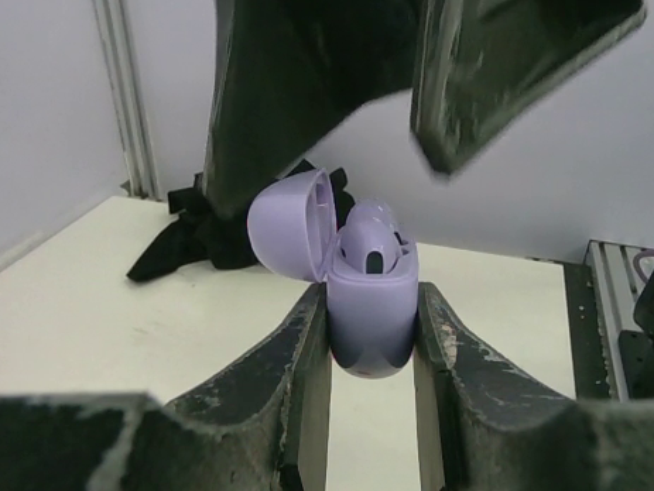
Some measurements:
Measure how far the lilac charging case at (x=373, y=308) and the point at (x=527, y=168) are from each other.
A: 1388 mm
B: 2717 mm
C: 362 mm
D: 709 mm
D
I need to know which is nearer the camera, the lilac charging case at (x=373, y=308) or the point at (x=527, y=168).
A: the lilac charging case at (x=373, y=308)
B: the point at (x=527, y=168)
A
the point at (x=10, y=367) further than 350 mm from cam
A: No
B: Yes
B
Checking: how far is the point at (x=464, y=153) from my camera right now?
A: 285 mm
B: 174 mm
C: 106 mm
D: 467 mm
C
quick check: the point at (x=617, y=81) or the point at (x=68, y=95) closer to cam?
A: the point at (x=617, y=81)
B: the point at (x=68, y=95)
A
